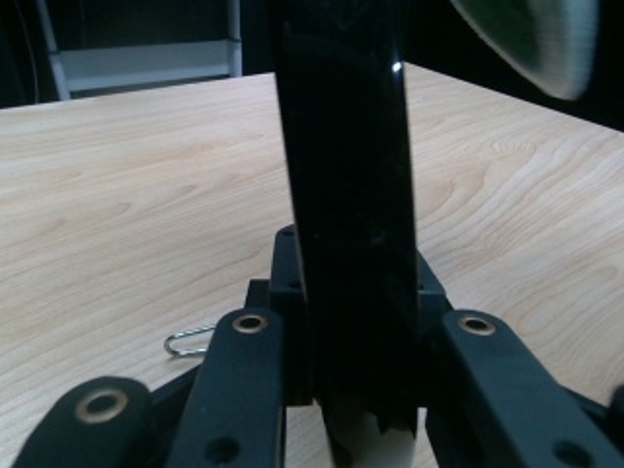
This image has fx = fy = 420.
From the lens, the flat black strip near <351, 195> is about 6 centimetres away.
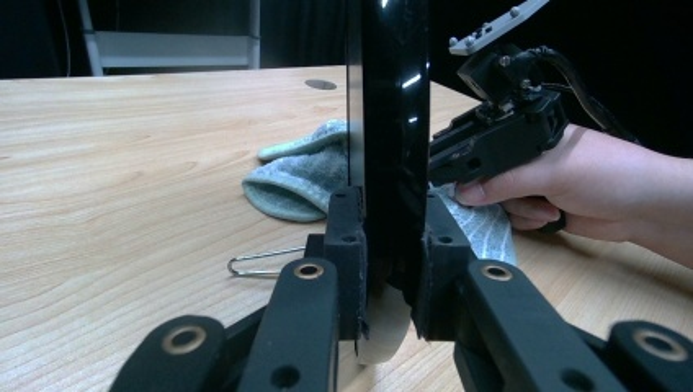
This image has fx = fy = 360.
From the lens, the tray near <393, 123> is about 8 centimetres away.
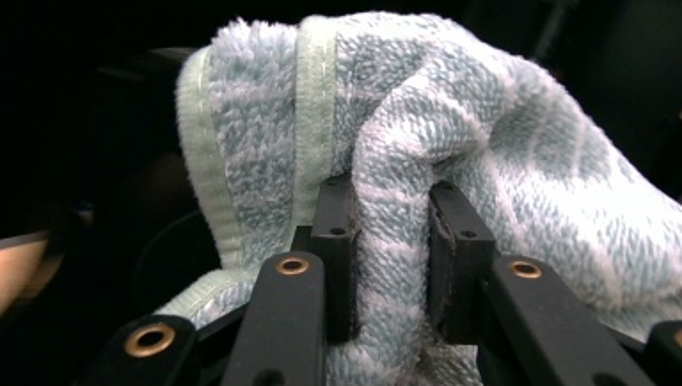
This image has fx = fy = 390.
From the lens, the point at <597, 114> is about 142 centimetres away.
